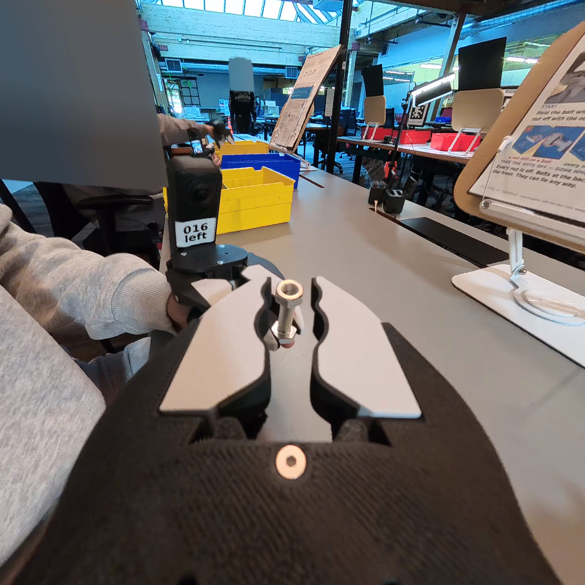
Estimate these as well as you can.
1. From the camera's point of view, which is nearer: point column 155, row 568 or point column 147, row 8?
point column 155, row 568
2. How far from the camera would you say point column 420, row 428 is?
about 2.4 inches
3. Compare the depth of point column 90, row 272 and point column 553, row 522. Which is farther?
point column 90, row 272
